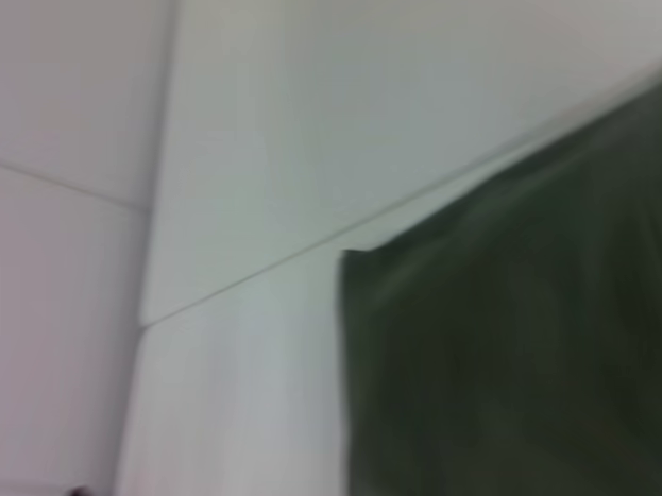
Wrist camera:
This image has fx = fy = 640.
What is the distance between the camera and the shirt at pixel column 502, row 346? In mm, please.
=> Approximately 350 mm.
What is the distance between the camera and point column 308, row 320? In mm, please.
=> Approximately 510 mm.
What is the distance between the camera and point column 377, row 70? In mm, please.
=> Approximately 515 mm.
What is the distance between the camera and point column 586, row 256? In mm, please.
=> Approximately 321 mm.
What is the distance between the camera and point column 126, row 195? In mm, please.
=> Approximately 911 mm.
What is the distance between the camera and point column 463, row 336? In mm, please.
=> Approximately 375 mm.
